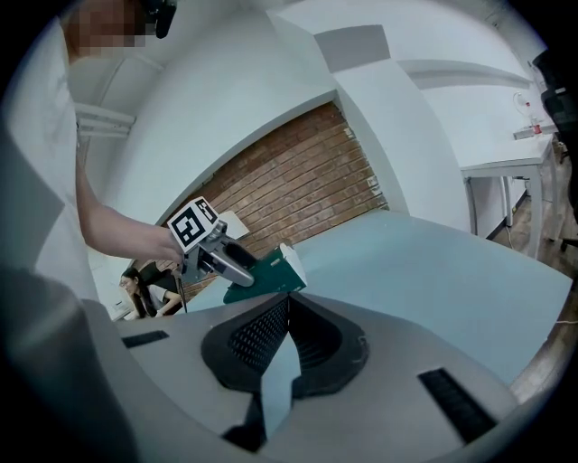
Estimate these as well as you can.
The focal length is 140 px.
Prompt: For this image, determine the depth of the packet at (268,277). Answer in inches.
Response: 9.5 inches

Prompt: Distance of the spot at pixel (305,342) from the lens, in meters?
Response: 0.077 meters

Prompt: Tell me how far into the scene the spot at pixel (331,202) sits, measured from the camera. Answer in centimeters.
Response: 75.1 centimeters

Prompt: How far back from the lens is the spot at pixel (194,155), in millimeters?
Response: 714 millimeters

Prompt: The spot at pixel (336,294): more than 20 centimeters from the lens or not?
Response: Yep

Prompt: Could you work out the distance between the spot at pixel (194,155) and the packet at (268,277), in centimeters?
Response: 93.3 centimeters

